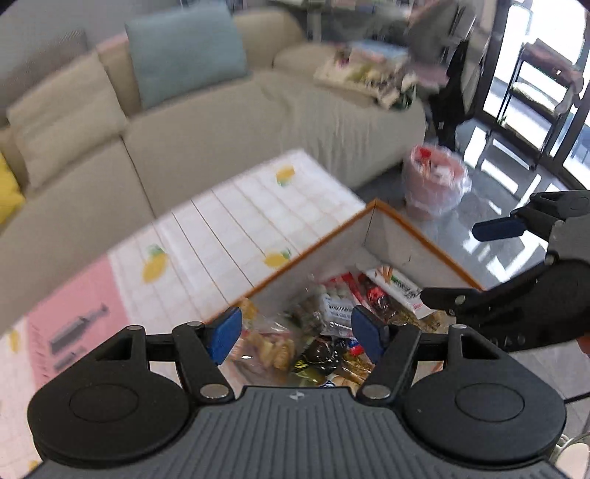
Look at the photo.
Measured from the camera, the box at (x=332, y=243) is 375 mm away.
Between the spot at pixel (x=334, y=135) and the spot at pixel (x=291, y=362), the one closer to the camera is the spot at pixel (x=291, y=362).
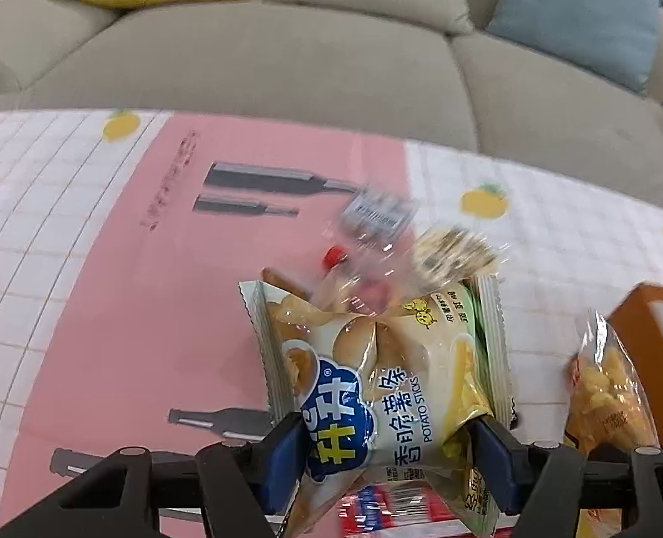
Measured from the camera, the beige sofa at (x=280, y=60) is 651 mm away.
Between the spot at pixel (x=52, y=371) and the pink mat at (x=142, y=285), the one closer to the camera is the spot at pixel (x=52, y=371).
